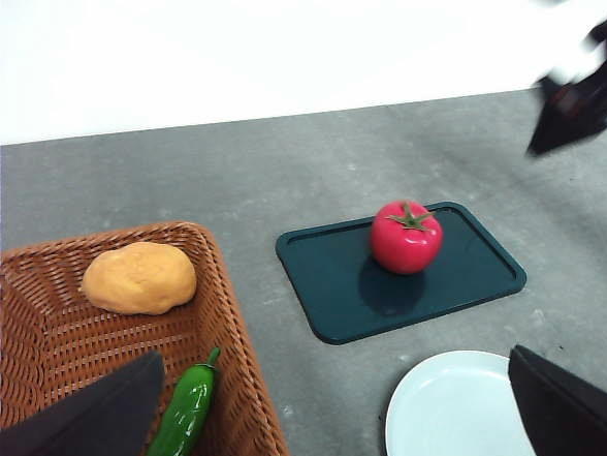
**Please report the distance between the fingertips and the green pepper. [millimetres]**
269

